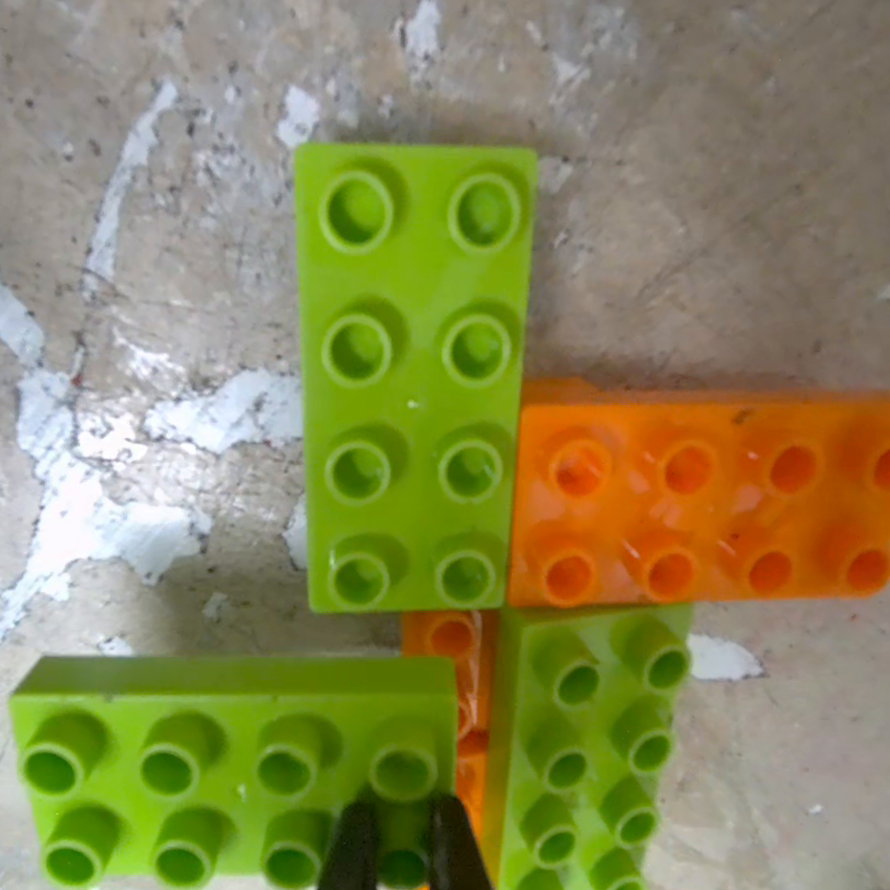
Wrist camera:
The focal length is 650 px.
Sliding the green brick at pixel x=413, y=221 over to the green square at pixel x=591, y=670 would move it in the image in this vertical direction: down.
For the green brick at pixel x=413, y=221 to get to the green square, it must be dragged across the image to the right.
